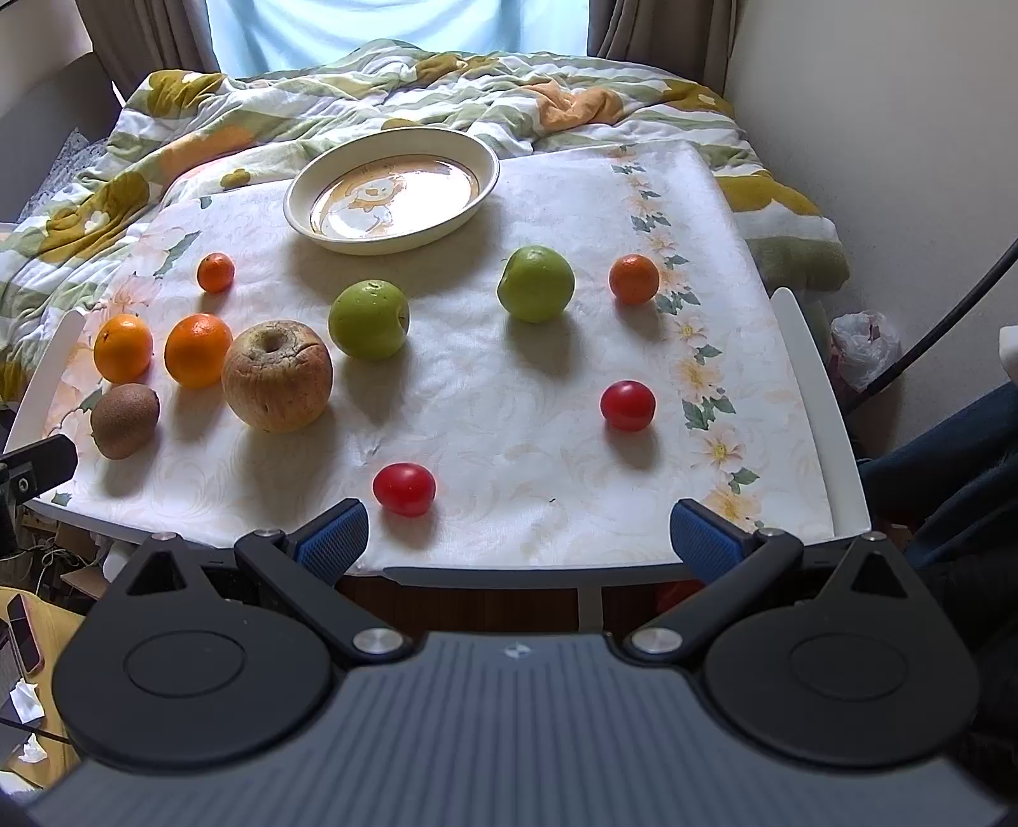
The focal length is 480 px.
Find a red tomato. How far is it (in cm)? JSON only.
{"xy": [404, 486], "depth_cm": 24.2}
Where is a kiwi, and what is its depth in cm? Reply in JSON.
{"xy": [125, 417], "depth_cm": 25.0}
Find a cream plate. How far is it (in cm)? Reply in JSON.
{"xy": [390, 191], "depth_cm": 41.6}
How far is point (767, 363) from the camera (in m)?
0.305
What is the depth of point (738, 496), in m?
0.255
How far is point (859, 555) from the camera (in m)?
0.068
